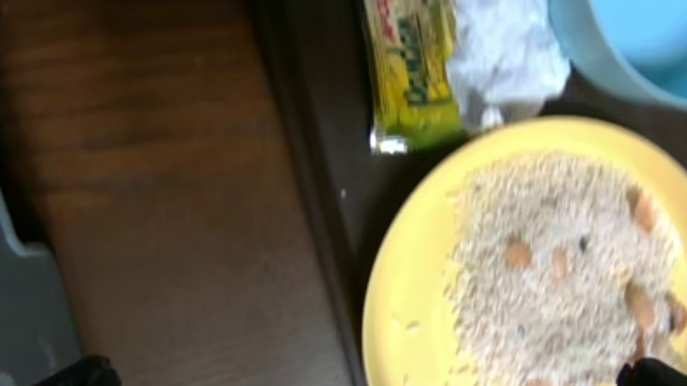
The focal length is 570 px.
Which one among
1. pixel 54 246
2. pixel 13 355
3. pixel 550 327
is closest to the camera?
pixel 13 355

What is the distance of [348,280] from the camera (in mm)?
256

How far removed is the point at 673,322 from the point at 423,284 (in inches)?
5.11

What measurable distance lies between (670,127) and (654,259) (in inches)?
2.69

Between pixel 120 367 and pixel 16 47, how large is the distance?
140mm

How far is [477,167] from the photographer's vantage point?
0.258 m

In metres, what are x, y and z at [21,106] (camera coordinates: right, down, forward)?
(-0.133, -0.036, 0.237)

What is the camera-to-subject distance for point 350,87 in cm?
25.6

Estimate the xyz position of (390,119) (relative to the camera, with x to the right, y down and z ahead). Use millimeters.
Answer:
(20, -32, 243)

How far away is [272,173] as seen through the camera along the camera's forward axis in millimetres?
252

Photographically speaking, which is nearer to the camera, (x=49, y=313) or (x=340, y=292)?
(x=49, y=313)

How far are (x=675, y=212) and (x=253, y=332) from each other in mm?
210

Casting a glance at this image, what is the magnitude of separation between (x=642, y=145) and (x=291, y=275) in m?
0.171

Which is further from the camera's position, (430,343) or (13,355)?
(430,343)

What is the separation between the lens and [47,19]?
239mm

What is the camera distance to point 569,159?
26.5 cm

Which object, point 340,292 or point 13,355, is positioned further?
point 340,292

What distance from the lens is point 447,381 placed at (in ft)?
0.844

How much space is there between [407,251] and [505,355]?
0.068 metres

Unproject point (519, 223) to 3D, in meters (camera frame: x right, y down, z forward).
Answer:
(0.081, 0.014, 0.258)

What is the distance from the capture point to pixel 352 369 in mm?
257

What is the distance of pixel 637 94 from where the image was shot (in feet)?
0.786

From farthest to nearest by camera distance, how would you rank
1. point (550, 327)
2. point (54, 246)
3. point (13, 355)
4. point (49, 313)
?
point (550, 327) → point (54, 246) → point (49, 313) → point (13, 355)
